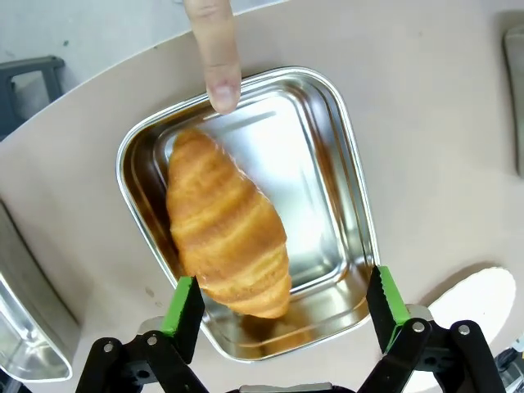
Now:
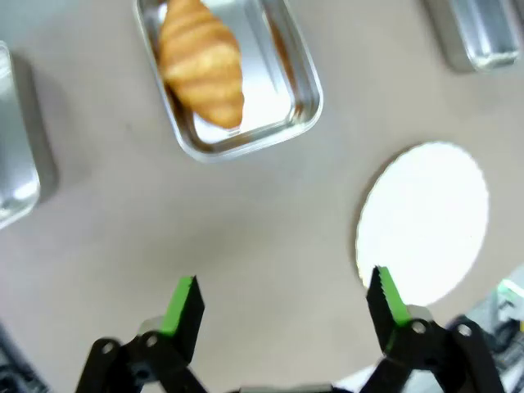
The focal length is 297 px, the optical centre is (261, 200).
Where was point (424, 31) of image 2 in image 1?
[504, 137]
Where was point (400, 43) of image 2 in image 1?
[476, 161]
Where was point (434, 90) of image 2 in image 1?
[496, 209]
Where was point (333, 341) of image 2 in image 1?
out of view
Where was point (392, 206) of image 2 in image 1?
hidden
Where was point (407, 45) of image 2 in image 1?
[482, 161]
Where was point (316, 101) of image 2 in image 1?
hidden
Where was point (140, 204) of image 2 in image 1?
hidden
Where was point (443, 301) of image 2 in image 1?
hidden
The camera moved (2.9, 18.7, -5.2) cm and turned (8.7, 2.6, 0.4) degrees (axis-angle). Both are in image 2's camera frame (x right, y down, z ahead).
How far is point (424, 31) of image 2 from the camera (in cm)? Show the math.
In image 1: (504, 137)
Lens distortion: too large to triangulate
Estimated depth ≈ 29.7 cm
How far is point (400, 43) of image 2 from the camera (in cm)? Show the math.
In image 1: (476, 161)
Lens distortion: too large to triangulate
Estimated depth ≈ 29.7 cm
